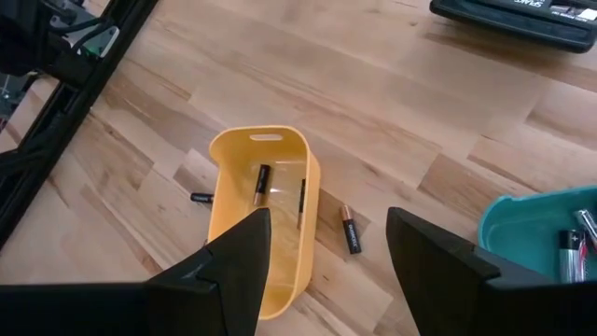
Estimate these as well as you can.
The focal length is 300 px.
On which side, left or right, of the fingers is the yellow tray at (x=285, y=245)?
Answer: left
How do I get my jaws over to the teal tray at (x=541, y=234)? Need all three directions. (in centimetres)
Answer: 16.3cm right, 6.7cm down and 9.5cm forward
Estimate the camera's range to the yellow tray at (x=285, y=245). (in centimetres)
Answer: 29.7cm
